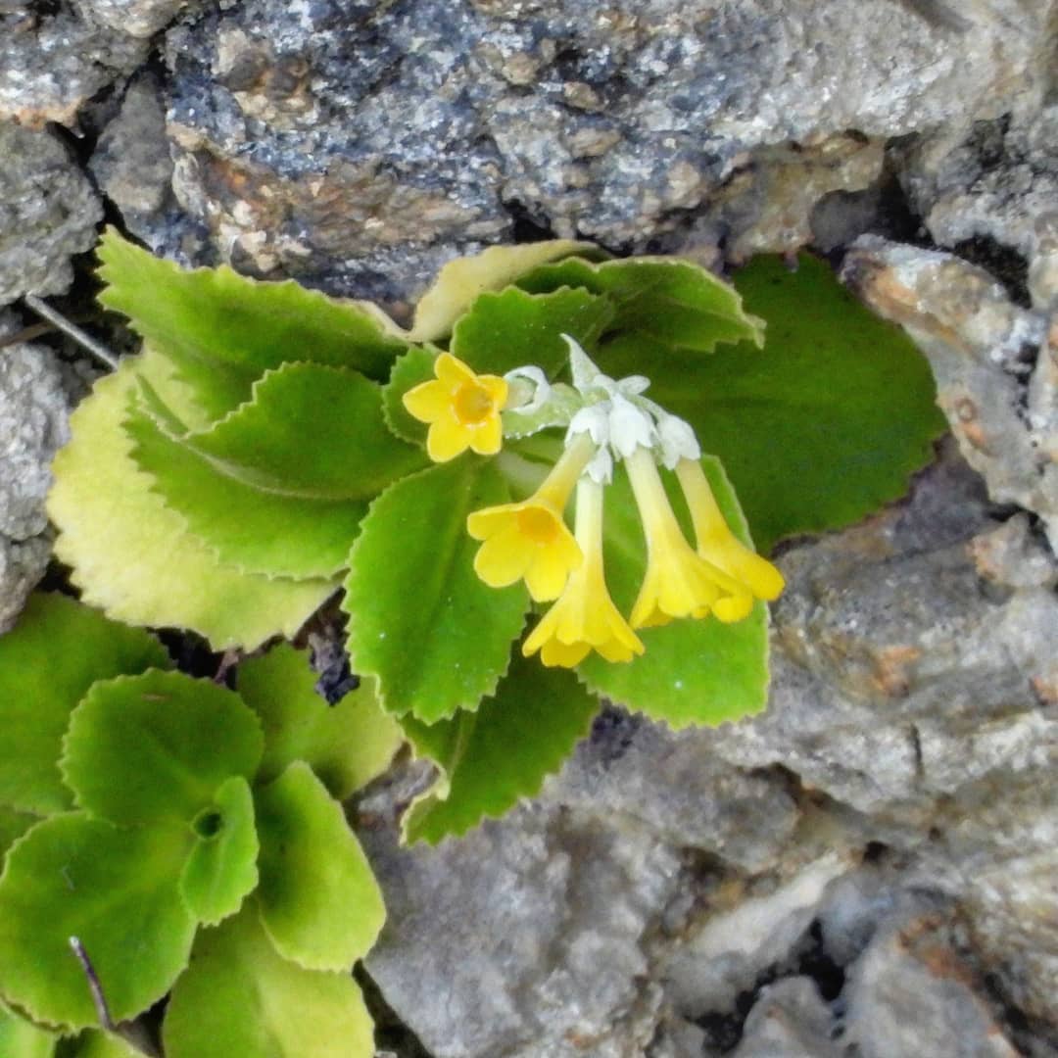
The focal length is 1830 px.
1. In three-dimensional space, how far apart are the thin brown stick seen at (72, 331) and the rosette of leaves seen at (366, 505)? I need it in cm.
~5.7 centimetres.
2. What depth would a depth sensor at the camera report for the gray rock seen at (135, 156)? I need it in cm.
~27.2 centimetres.
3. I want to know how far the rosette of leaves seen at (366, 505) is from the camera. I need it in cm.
~28.5 centimetres.
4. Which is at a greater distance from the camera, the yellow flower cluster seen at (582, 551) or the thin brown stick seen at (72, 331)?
The thin brown stick.
